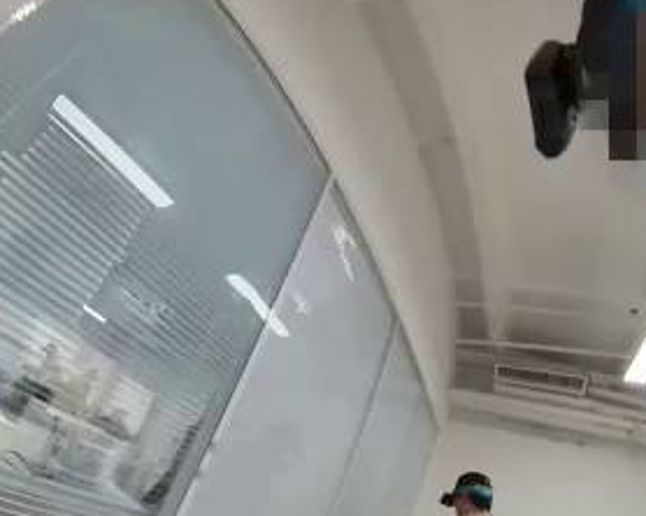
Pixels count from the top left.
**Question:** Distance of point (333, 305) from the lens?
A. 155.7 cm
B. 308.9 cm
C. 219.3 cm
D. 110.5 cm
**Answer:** A. 155.7 cm

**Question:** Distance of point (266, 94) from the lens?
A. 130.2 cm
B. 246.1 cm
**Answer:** A. 130.2 cm

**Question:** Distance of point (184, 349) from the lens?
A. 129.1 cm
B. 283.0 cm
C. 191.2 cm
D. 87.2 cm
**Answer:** D. 87.2 cm

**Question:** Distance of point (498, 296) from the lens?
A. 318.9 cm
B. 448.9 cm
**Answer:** A. 318.9 cm

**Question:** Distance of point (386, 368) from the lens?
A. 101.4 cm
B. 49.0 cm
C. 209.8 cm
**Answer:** C. 209.8 cm

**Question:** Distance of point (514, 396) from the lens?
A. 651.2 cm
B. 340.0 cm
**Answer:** B. 340.0 cm

